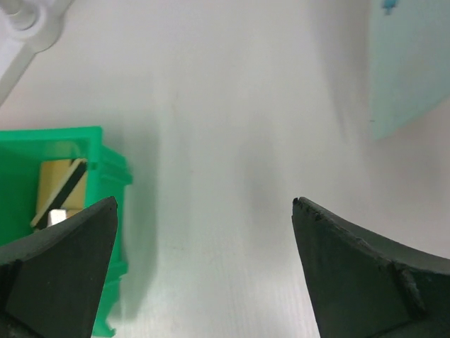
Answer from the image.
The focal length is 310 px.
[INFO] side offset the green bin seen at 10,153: left by 19.0 centimetres
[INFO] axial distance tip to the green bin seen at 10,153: 11.8 centimetres
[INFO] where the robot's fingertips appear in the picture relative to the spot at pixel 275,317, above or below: above
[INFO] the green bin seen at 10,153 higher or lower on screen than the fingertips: higher
